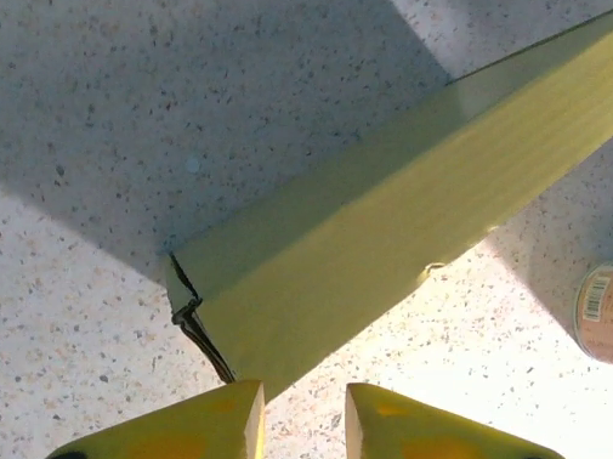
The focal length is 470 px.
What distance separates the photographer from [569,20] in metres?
0.318

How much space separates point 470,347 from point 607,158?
0.540 feet

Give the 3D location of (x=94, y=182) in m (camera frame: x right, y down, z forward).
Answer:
(-0.106, -0.023, 0.232)

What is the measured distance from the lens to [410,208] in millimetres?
136

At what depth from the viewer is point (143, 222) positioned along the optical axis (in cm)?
23.9

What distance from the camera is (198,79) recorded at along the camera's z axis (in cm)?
24.7

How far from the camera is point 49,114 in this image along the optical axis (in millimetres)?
226

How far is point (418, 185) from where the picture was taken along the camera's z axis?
5.39 inches

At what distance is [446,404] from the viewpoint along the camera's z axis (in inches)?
11.38

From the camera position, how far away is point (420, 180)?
0.137 metres

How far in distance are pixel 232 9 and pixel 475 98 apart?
146mm

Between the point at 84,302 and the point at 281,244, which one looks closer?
the point at 281,244

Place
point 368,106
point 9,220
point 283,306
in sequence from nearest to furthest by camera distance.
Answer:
point 283,306 < point 9,220 < point 368,106

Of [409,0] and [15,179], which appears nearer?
[15,179]

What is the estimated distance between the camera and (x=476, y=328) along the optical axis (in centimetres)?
29.6

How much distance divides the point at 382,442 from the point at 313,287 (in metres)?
0.063

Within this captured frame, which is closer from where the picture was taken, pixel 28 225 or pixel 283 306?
pixel 283 306

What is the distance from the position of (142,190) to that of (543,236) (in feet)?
0.820

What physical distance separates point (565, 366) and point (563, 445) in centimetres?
5.3

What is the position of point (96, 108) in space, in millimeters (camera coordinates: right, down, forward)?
(-104, -60, 232)

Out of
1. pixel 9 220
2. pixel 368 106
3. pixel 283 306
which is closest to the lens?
pixel 283 306

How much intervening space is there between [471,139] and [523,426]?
243 mm

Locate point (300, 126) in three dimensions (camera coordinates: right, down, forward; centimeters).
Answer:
(-0.3, -5.7, 26.3)
